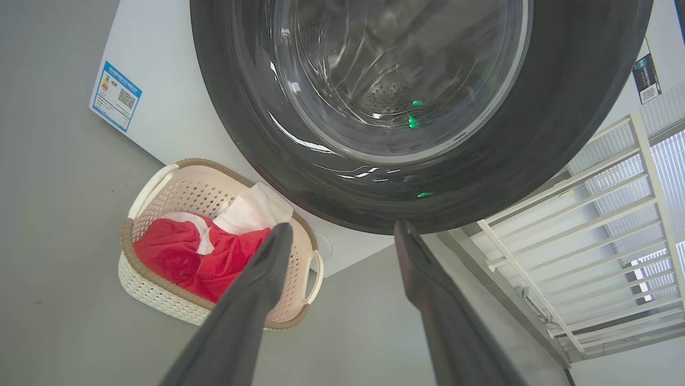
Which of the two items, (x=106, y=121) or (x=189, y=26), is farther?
(x=106, y=121)

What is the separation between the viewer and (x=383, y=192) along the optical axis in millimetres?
411

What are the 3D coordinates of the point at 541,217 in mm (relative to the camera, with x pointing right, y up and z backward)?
(1144, -180, -1453)

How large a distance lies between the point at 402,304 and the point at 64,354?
0.81 m

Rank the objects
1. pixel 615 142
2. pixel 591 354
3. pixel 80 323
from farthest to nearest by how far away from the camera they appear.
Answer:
pixel 591 354, pixel 615 142, pixel 80 323

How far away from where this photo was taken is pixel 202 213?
1.576ft

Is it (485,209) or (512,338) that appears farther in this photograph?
(512,338)

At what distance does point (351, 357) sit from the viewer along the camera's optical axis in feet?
1.96

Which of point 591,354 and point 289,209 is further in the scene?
point 591,354

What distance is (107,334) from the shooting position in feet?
1.07

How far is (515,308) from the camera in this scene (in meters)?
1.51

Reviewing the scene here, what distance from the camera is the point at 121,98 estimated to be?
1.396 feet

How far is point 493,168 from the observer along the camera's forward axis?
346 mm

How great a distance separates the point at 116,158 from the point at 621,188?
78.37 inches

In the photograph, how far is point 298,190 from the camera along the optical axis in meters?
0.41

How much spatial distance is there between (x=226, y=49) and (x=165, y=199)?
25.9 cm

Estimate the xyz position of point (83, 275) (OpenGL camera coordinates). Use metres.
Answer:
(-0.356, -0.123, -0.342)

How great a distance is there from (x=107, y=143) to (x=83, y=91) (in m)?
0.12

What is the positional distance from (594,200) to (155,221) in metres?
1.88

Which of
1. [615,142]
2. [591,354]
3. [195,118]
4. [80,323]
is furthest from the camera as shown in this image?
[591,354]

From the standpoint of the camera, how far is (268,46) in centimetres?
34.6

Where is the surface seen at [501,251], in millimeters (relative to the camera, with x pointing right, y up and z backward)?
(971, -397, -1560)

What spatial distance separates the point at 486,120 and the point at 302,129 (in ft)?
0.86
